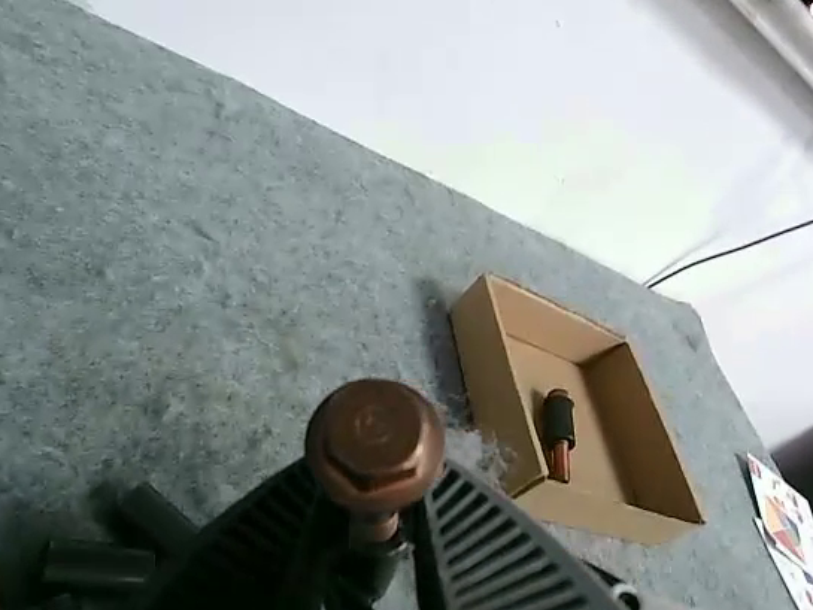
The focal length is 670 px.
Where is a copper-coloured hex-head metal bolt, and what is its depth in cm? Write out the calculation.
Position in the image: (376, 433)
Endpoints: (341, 386), (410, 503)
Size in the image = √((410 − 341)² + (503 − 386)²) = 136 px
Actual size ≈ 2.1 cm
Distance = focal length × actual size / size in the image = 670 × 2.1 / 136 = 10.3 cm
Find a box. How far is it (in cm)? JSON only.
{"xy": [525, 346], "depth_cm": 49.8}
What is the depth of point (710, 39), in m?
0.530
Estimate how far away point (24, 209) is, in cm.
30.0
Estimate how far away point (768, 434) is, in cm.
106.5
